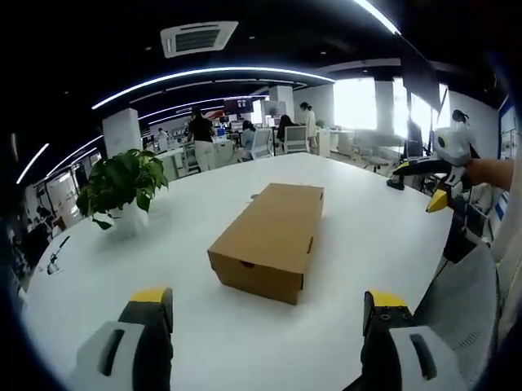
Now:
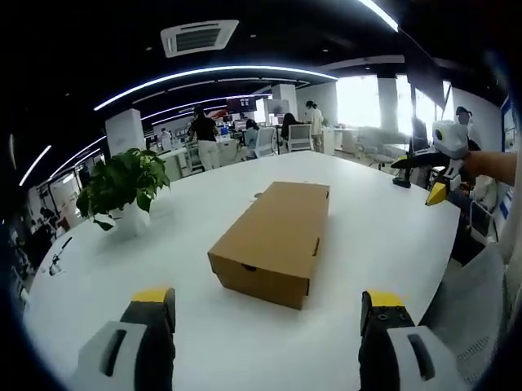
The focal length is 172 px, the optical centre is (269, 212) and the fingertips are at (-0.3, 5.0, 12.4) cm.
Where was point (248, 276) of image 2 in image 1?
[246, 273]
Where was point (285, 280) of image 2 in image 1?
[280, 276]
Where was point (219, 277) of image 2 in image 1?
[218, 274]
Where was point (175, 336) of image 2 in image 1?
[173, 335]
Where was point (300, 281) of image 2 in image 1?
[295, 276]
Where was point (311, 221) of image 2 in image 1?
[305, 222]
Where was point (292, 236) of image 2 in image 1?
[287, 235]
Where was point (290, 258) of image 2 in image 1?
[286, 255]
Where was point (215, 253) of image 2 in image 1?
[215, 251]
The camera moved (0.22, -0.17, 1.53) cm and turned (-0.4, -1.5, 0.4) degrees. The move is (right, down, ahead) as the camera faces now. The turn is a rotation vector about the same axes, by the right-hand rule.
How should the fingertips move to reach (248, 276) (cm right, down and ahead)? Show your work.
Same point in image 1: (246, 273)
Lens distortion: small
With the camera's turn undone = (246, 273) rotated by (0.4, 1.5, -0.4) degrees = (251, 272)
Shift in y = 272 - 276 = -4 px, too small to triangulate
Estimated depth ≈ 23.7 cm
Right of the camera ≈ -3.0 cm
Down from the camera ≈ 9.3 cm
From the fingertips = (right, down, depth) - fingertips = (-3.0, 9.3, 23.7) - (-0.3, 5.0, 12.4) = (-2.7, 4.3, 11.3) cm
Between the fingers? no
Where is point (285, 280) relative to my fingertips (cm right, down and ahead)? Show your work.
Same point in image 1: (280, 276)
Lens distortion: small
With the camera's turn undone = (280, 276) rotated by (0.4, 1.5, -0.4) degrees = (285, 275)
Shift in y = 275 - 280 = -5 px, too small to triangulate
Estimated depth ≈ 21.0 cm
Right of the camera ≈ 2.1 cm
Down from the camera ≈ 8.8 cm
From the fingertips = (right, down, depth) - fingertips = (2.1, 8.8, 21.0) - (-0.3, 5.0, 12.4) = (2.4, 3.8, 8.6) cm
Between the fingers? no
